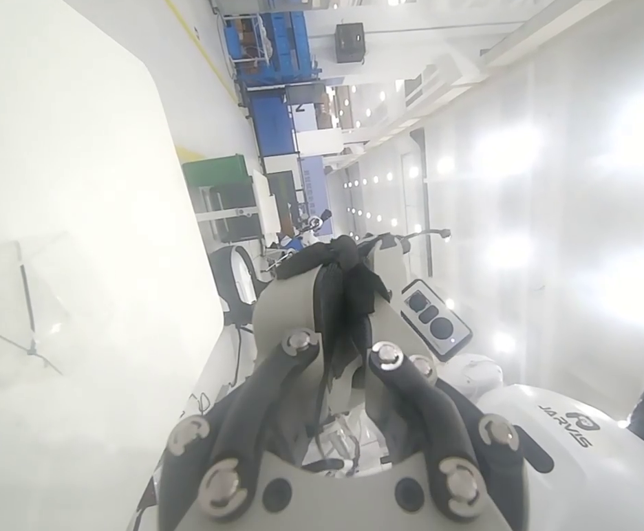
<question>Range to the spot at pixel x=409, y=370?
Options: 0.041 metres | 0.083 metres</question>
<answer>0.083 metres</answer>
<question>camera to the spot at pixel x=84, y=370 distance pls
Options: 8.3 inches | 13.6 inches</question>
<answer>13.6 inches</answer>
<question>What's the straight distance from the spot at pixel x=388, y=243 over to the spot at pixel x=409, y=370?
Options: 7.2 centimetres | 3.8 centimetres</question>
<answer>7.2 centimetres</answer>
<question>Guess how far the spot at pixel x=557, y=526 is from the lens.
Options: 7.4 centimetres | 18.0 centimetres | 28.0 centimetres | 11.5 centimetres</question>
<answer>28.0 centimetres</answer>
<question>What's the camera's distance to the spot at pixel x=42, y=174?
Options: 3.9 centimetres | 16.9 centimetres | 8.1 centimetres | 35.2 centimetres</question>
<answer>35.2 centimetres</answer>
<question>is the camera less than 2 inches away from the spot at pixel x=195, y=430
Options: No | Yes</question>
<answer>No</answer>
